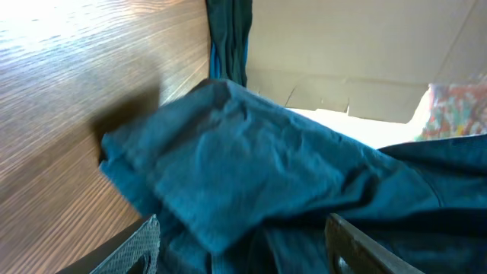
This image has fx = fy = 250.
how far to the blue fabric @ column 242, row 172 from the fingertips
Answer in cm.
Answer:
14.5 cm
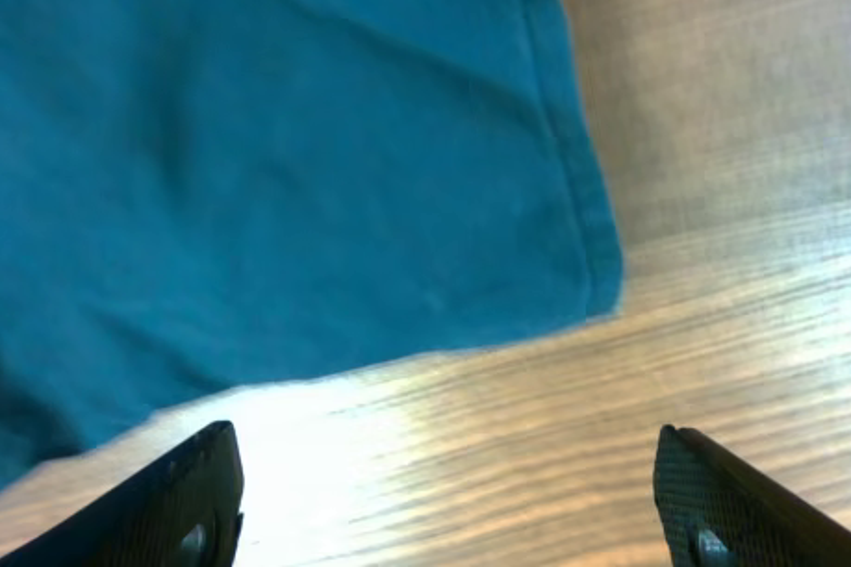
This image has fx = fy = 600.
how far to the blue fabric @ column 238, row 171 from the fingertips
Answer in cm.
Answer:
13.0 cm
